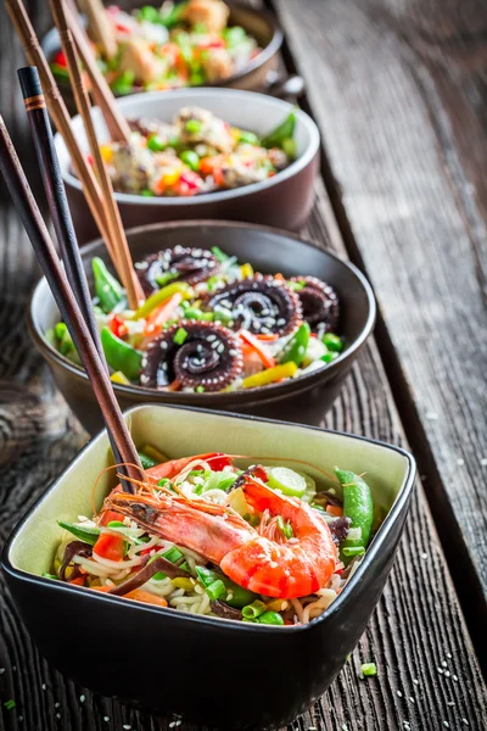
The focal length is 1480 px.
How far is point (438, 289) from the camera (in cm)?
88.7
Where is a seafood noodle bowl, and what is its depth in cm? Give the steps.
Position in the image: (222, 540)
Opposite edges: (59, 545), (375, 530)
Size in the image = √((375 - 59)² + (545 - 530)²) = 316 px
Real size ≈ 12.5 cm
Depth = focal length · real size / size in the image = 1480 · 12.5 / 316 = 58.5 cm
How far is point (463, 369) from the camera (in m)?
0.813
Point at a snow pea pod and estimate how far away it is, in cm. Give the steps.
Position in the image: (356, 511)
Opposite edges: (350, 561), (353, 473)
Size in the image = √((353 - 350)² + (561 - 473)²) = 88 px
Real size ≈ 3.6 cm
Depth = focal length · real size / size in the image = 1480 · 3.6 / 88 = 60.5 cm
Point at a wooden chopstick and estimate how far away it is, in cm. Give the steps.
Position in the image: (61, 208)
Opposite edges: (28, 66), (127, 486)
Size in the image = √((127 - 28)² + (486 - 66)²) = 432 px
Real size ≈ 16.6 cm
Depth = focal length · real size / size in the image = 1480 · 16.6 / 432 = 56.9 cm
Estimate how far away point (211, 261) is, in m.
0.796
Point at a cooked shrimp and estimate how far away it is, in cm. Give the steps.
Position in the image: (242, 539)
Opposite edges: (108, 497), (335, 565)
Size in the image = √((335 - 108)² + (565 - 497)²) = 237 px
Real size ≈ 9.1 cm
Depth = focal length · real size / size in the image = 1480 · 9.1 / 237 = 56.8 cm
